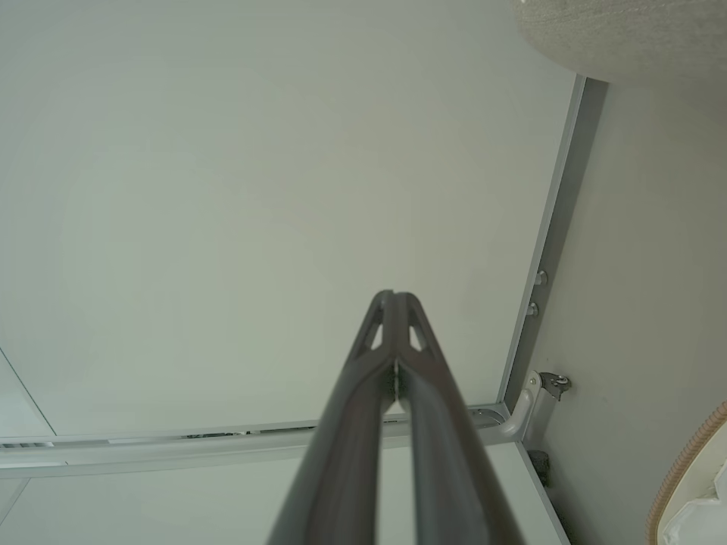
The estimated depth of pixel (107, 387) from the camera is 88.9 cm.
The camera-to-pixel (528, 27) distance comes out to 33.1 cm.
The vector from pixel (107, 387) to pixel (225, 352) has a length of 30.1 cm.
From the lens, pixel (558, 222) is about 81.5 cm away.
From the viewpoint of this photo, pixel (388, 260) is 77.2 cm away.
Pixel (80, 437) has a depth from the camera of 96.5 cm.
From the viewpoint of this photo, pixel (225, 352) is 86.1 cm away.
